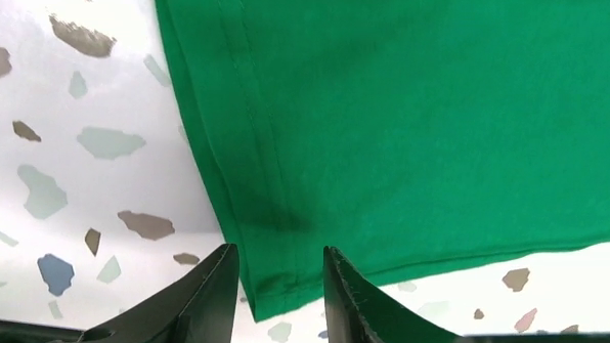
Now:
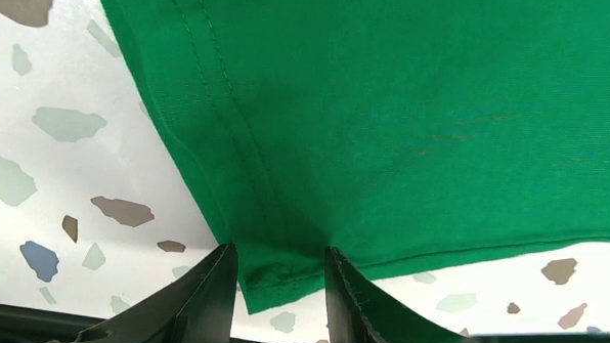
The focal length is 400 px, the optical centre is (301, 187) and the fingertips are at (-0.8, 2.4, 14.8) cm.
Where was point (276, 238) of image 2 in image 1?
[284, 250]
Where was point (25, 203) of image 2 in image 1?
[52, 216]
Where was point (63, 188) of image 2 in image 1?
[93, 203]
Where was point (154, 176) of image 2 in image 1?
[181, 192]
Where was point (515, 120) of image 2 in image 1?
[486, 150]
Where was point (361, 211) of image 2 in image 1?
[360, 226]
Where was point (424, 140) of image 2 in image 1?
[415, 165]
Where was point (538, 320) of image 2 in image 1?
[498, 325]
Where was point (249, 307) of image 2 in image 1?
[255, 315]
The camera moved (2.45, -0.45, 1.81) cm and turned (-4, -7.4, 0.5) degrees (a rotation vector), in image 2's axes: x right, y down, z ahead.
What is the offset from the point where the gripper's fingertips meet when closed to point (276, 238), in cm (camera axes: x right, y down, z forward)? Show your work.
Same point in image 1: (284, 250)
Lens distortion: small
Corrected for the turn = (284, 250) rotated by (4, 7.4, -0.5) degrees = (336, 222)
Disparity in x = 336 - 276 = 60 px
Pixels from centre = 336 - 301 = 35 px
Depth = (focal length * move right - pixels from centre * move ahead) / disparity = (400 * 2.45 - 35 * 1.81) / 60 = (980 - 63.35) / 60 = 916.65 / 60 = 15.3 cm
Right of the camera = (x - centre x) * depth / focal length = (276 - 301) * 15.3 / 400 = -1.0 cm
Down from the camera = (y - centre y) * depth / focal length = (238 - 187) * 15.3 / 400 = 2.0 cm
From the fingertips = (right, down, depth) - fingertips = (-1.0, 2.0, 15.3) - (-0.8, 2.4, 14.8) = (-0.2, -0.4, 0.5) cm
Between the fingers? maybe
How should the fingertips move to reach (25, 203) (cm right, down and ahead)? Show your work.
Same point in image 1: (52, 216)
Lens distortion: small
Corrected for the turn = (52, 216) rotated by (4, 7.4, -0.5) degrees = (119, 189)
Disparity in x = 119 - 25 = 94 px
Pixels from centre = 119 - 301 = -182 px
Depth = (focal length * move right - pixels from centre * move ahead) / disparity = (400 * 2.45 - (-182) * 1.81) / 94 = (980 - (-329.42)) / 94 = 1309.42 / 94 = 13.9 cm
Right of the camera = (x - centre x) * depth / focal length = (25 - 301) * 13.9 / 400 = -9.6 cm
Down from the camera = (y - centre y) * depth / focal length = (203 - 187) * 13.9 / 400 = 0.6 cm
From the fingertips = (right, down, depth) - fingertips = (-9.6, 0.6, 13.9) - (-0.8, 2.4, 14.8) = (-8.8, -1.8, -0.9) cm
Between the fingers? no
